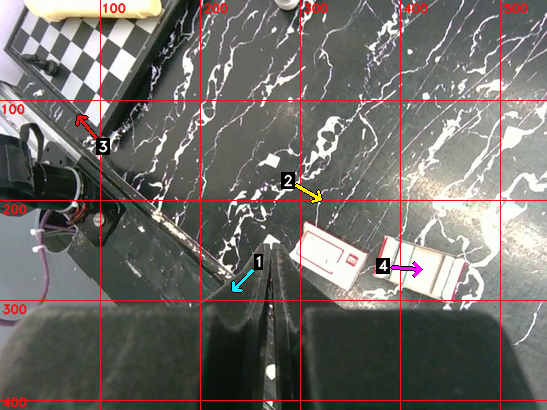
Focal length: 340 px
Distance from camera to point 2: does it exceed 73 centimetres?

no

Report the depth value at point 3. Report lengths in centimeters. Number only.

47.3

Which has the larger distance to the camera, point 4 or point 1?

point 4

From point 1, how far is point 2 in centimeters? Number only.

25.8

